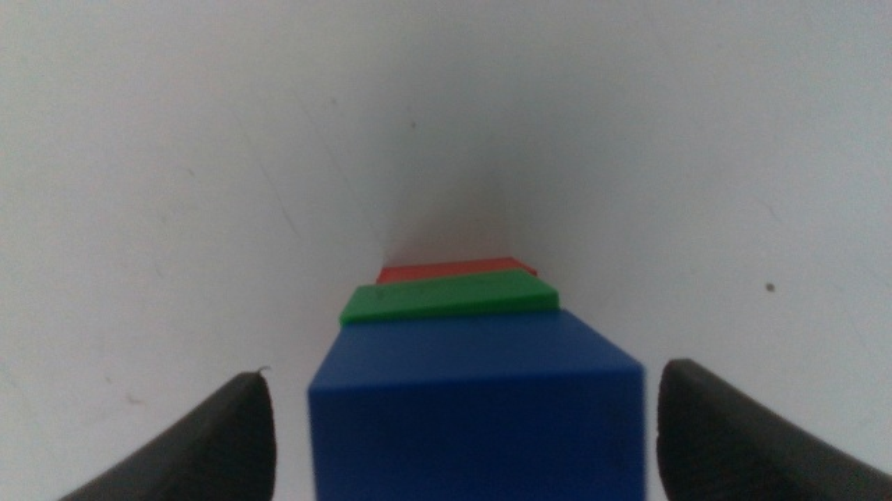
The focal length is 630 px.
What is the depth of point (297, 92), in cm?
22.1
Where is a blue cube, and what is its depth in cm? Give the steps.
Position in the image: (475, 408)
Edges: (310, 405), (643, 405)
Apparent span = 643 − 310 = 333 px
Physical span ≈ 6.5 cm
Depth = focal length × physical span ÷ apparent span = 630 × 6.5 ÷ 333 = 12.3 cm
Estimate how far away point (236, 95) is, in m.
0.219
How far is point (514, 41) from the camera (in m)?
0.222
